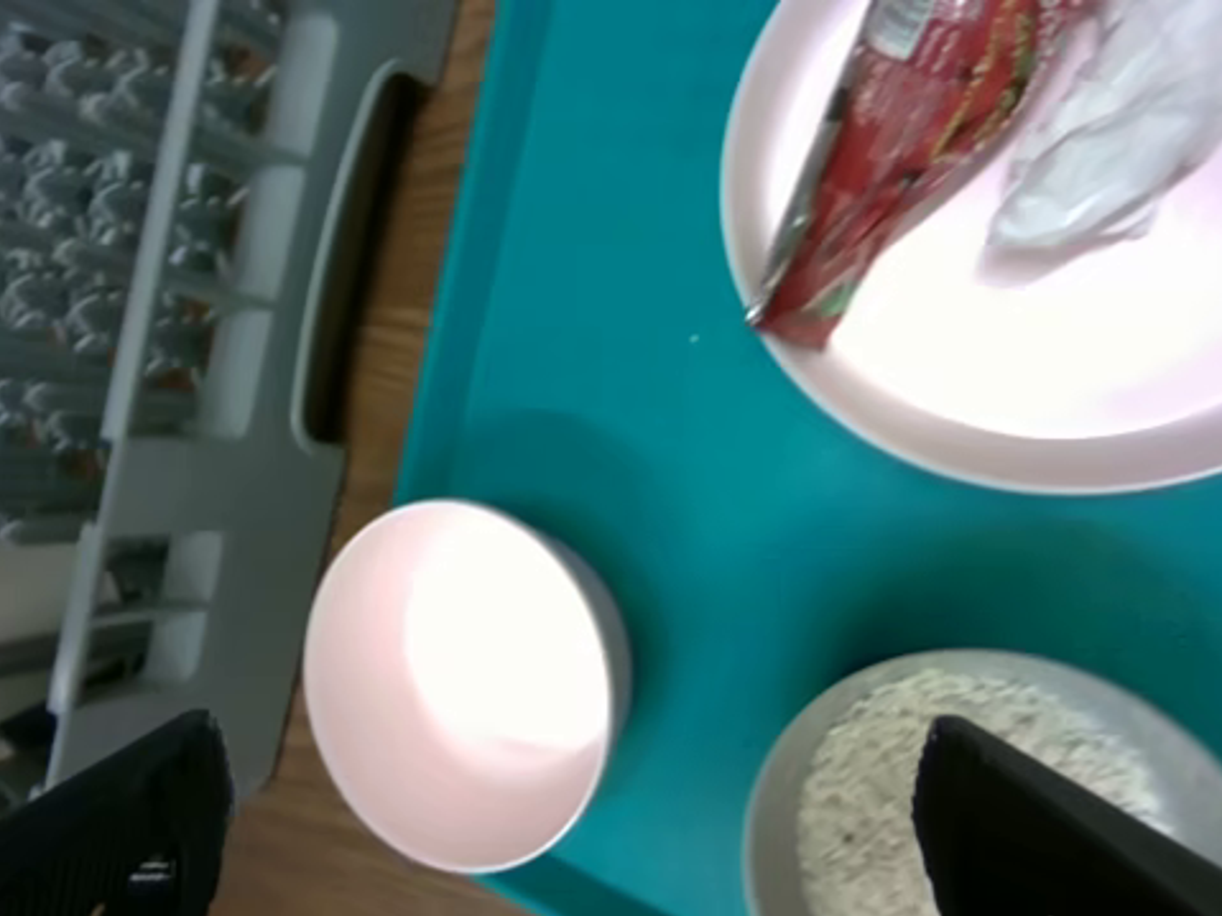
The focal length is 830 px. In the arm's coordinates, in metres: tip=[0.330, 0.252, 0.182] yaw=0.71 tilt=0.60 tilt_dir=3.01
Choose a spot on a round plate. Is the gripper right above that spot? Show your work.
Round plate: pixel (1113, 371)
Where the gripper would land: (811, 569)
Gap right in the picture ≈ 0.081 m
Gap up in the picture ≈ 0.060 m
Picture right, in the arm's axes = (cos(yaw), sin(yaw)) = (cos(0.71), sin(0.71)) = (0.758, 0.652)
Picture up, in the arm's axes = (-sin(yaw), cos(yaw)) = (-0.652, 0.758)
Move = gap right * picture right + gap up * picture up = 0.081 * (0.758, 0.652) + 0.060 * (-0.652, 0.758) = (0.022, 0.098) m
Target = tip + move = (0.330, 0.252) + (0.022, 0.098) = (0.352, 0.350) m
Length of the move = sqrt(0.022^2 + 0.098^2) = 0.100 m
Lined up (within 0.02 m)? 0.100 >= 0.02, so no
